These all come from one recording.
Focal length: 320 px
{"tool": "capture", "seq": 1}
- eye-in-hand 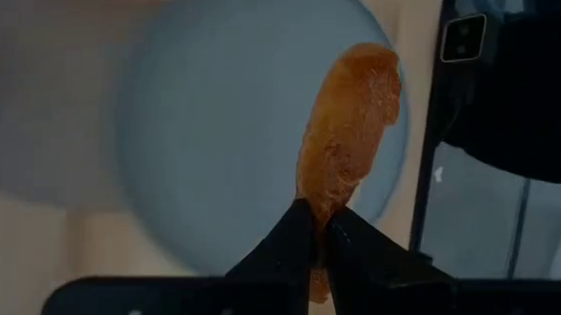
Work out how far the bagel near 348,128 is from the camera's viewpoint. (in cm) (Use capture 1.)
9.0cm, roughly.
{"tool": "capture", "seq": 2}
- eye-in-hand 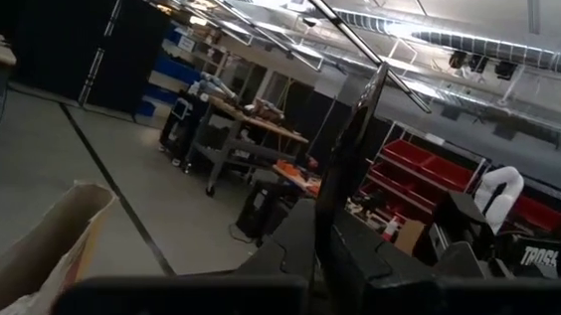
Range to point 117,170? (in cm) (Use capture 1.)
The depth is 23.7cm.
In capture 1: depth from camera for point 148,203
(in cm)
About 24.2cm.
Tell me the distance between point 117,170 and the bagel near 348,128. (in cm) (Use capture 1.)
Roughly 20.2cm in a straight line.
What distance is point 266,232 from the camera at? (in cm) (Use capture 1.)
I'd estimate 28.4cm.
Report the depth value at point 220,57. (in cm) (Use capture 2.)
The depth is 545.8cm.
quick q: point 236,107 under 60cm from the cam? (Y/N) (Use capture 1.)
Y
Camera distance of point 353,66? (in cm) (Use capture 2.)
Maybe 516.9cm.
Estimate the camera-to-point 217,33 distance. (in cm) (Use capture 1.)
Maybe 25.0cm.
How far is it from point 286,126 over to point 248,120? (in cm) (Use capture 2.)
roughly 124.9cm
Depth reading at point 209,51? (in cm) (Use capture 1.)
I'd estimate 25.0cm.
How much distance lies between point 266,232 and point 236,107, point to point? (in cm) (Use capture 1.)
The distance is about 11.2cm.
